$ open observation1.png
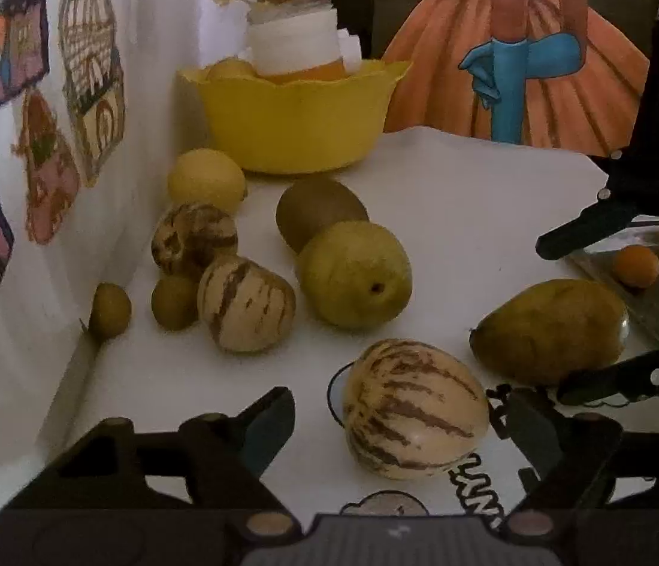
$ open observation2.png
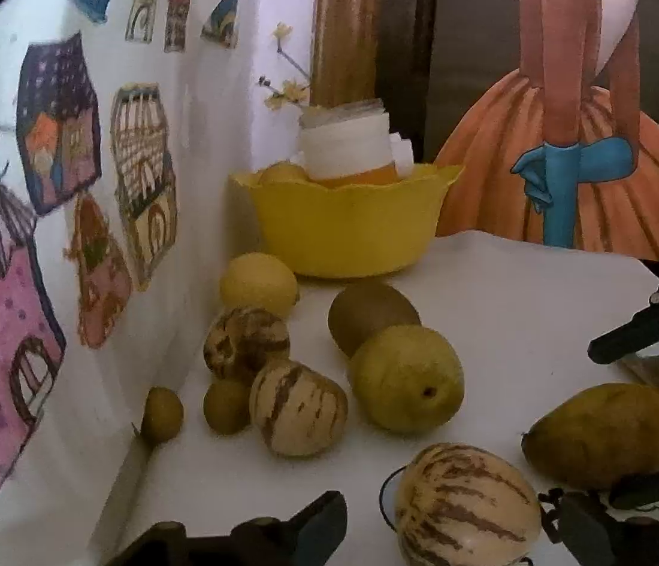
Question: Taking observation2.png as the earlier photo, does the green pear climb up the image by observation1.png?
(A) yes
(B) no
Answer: A

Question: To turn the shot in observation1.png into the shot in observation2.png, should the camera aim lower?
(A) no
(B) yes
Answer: A

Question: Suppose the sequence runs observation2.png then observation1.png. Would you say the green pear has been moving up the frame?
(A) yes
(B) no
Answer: A

